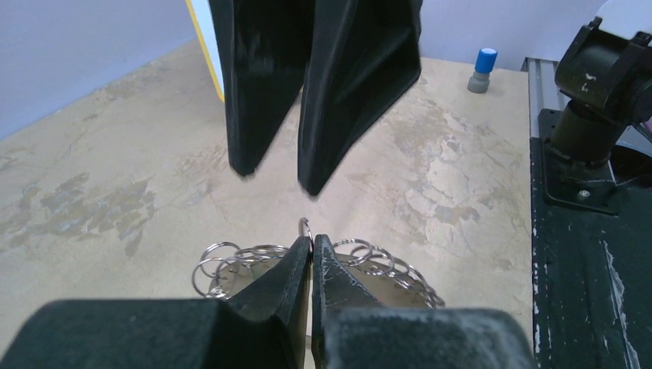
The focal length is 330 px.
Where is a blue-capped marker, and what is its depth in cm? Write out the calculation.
Position in the image: (478, 81)
Endpoints: (476, 92), (488, 48)
Size in pixels = sqrt((488 - 476)^2 + (92 - 48)^2) = 46 px
Physical size ≈ 6.8 cm
Distance = focal length * physical size / size in pixels = 330 * 6.8 / 46 = 48.8 cm
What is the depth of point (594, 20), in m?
0.325
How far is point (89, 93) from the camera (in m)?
0.567
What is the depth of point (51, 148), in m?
0.455
